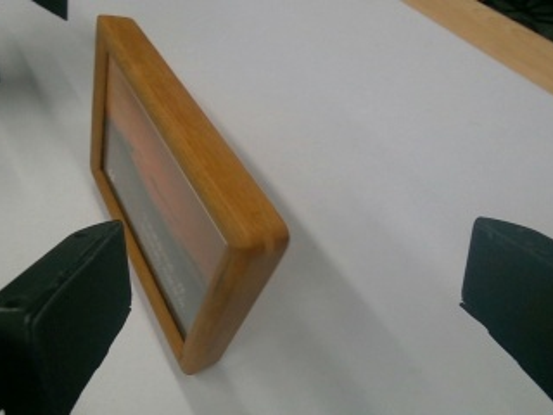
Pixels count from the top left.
How far do you reckon the surface at column 192, row 31 is from the surface at column 275, row 113 (mm)? Answer in a sentence. Taking depth into account, the surface at column 192, row 31 and the surface at column 275, row 113 are 143 millimetres apart.
How far do you reckon the surface at column 75, row 18 is from the surface at column 184, row 182 (mm)? Answer in a sentence. Taking depth into account, the surface at column 75, row 18 and the surface at column 184, row 182 are 346 millimetres apart.
How far do you reckon the surface at column 272, row 71 is from the surface at column 133, row 185 (mm)? Answer in a sentence. Taking depth into account, the surface at column 272, row 71 and the surface at column 133, row 185 are 188 millimetres apart.
Is the surface at column 192, row 31 or the surface at column 184, row 182 the nearer one? Answer in a sentence. Comparing the surface at column 192, row 31 with the surface at column 184, row 182, the nearer to the camera is the surface at column 184, row 182.
Which is closer: the surface at column 275, row 113, the surface at column 133, row 185? Answer in a sentence. Of the surface at column 275, row 113 and the surface at column 133, row 185, the one in front from the camera's view is the surface at column 133, row 185.
The surface at column 75, row 18 is it farther from camera than the surface at column 7, row 208? Reply YES or NO. YES
Need depth of the surface at column 272, row 71 from the camera. (Unit: mm) Answer in a sentence. Measured from the camera, the surface at column 272, row 71 is 347 millimetres away.
